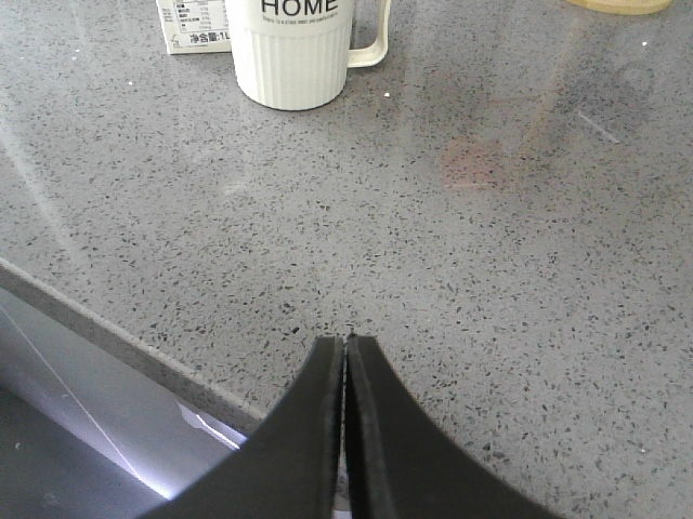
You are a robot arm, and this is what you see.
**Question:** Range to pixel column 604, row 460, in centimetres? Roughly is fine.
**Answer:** 21 cm

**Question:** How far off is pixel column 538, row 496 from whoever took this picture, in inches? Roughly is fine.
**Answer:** 8 in

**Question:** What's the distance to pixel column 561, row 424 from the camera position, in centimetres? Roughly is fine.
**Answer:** 22 cm

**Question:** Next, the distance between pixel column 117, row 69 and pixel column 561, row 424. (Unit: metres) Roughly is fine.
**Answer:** 0.32 m

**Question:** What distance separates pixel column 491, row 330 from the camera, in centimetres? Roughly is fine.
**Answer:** 24 cm

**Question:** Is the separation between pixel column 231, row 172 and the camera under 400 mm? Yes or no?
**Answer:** yes

